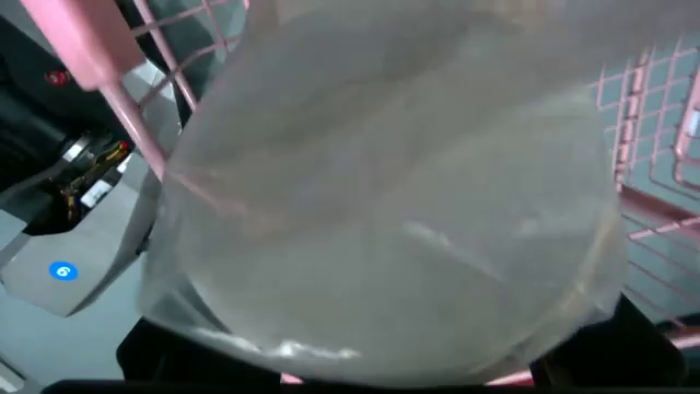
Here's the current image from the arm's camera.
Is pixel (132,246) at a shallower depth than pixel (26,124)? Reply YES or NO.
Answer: NO
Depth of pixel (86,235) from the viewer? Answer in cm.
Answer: 66.8
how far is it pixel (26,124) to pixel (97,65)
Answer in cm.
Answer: 66.3
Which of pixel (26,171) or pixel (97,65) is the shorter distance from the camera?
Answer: pixel (97,65)
